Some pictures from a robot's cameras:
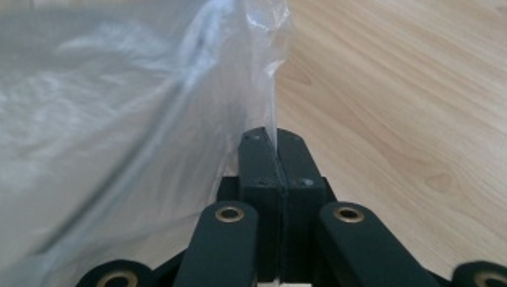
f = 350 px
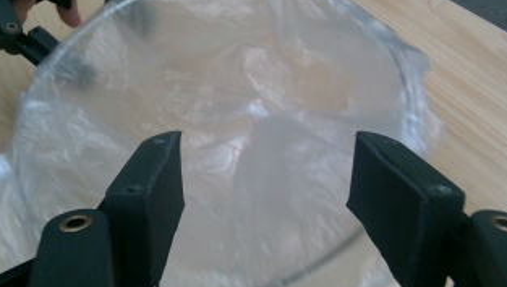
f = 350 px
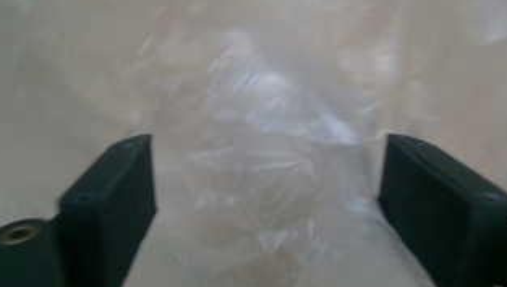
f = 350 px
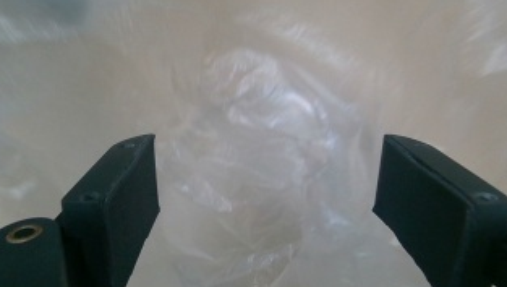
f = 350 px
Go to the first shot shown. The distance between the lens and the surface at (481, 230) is 0.195 metres.
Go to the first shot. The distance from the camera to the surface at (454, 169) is 0.214 metres.
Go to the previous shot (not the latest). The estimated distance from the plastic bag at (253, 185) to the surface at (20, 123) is 0.148 metres.
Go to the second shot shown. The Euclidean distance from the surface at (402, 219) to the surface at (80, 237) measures 0.064 metres.
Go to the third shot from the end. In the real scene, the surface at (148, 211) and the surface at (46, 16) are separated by 0.478 metres, point to point.
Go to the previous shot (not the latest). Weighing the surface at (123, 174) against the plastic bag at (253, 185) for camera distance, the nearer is the surface at (123, 174).
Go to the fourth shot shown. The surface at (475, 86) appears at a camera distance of 0.212 metres.
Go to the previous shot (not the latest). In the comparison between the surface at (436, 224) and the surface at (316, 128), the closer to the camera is the surface at (436, 224).
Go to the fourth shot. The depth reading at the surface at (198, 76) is 0.224 metres.
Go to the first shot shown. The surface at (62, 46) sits 0.255 metres from the camera.
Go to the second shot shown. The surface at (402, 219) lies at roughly 0.076 metres from the camera.
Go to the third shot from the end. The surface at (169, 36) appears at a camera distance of 0.200 metres.
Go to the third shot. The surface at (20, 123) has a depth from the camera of 0.209 metres.
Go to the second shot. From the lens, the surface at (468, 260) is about 0.066 metres away.
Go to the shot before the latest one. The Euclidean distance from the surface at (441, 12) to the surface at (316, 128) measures 0.104 metres.
